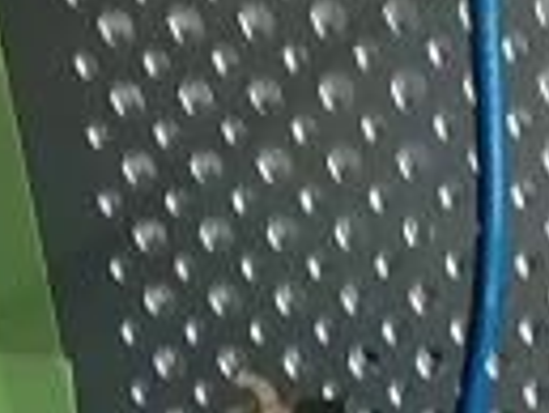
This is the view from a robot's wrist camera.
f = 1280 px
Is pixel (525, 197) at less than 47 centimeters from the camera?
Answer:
Yep.
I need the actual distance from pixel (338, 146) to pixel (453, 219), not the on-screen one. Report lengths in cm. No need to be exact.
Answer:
~4 centimeters.
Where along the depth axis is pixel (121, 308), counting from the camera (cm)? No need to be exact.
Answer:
~39 centimeters.
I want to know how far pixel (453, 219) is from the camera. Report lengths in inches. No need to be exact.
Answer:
~14 inches.
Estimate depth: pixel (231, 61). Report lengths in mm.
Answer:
~359 millimeters.
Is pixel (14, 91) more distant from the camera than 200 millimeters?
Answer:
Yep.
